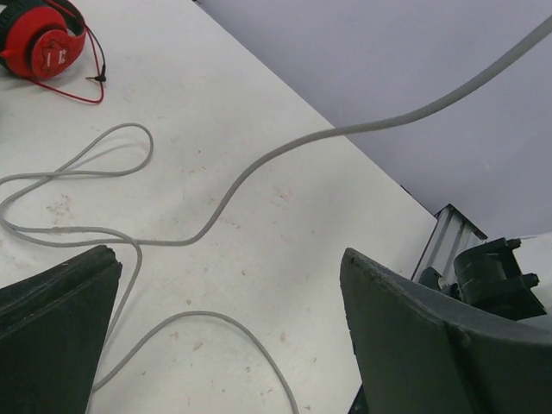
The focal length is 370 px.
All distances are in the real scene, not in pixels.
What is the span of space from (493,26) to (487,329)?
0.682 meters

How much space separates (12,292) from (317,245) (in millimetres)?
443

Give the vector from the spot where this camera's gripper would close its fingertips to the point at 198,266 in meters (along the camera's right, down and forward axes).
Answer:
(-0.064, 0.046, 0.252)

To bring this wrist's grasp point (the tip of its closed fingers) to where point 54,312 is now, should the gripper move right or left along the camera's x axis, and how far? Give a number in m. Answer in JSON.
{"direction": "left", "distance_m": 0.038}

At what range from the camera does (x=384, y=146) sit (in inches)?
30.28

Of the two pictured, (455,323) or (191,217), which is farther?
(191,217)

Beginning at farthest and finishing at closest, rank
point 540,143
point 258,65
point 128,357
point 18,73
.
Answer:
1. point 258,65
2. point 540,143
3. point 18,73
4. point 128,357

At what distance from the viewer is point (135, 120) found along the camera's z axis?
1.576ft

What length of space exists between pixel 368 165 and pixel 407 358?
648mm

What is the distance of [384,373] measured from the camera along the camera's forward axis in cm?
10.3

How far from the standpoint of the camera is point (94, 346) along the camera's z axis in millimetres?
118

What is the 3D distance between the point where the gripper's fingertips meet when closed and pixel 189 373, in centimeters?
23.1

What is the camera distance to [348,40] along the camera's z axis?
715 mm

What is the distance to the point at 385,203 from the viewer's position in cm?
66.1

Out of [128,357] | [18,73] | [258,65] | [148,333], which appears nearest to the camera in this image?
[128,357]

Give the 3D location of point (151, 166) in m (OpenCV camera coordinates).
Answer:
(-0.155, -0.051, 0.449)

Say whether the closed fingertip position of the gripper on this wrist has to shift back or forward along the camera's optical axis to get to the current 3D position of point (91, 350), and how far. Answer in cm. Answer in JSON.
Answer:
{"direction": "back", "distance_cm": 3.1}

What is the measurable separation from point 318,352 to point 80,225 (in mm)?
285

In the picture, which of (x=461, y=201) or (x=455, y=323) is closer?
(x=455, y=323)

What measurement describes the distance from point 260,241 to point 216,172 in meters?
0.114

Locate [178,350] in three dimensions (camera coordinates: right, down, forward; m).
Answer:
(-0.090, 0.133, 0.335)

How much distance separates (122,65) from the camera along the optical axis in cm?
53.2

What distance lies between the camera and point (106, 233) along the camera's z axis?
366 mm

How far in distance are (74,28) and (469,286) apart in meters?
0.596

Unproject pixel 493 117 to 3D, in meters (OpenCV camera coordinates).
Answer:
(0.362, -0.149, 0.661)

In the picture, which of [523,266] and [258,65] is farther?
[258,65]

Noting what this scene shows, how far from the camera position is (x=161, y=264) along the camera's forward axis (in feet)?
1.239
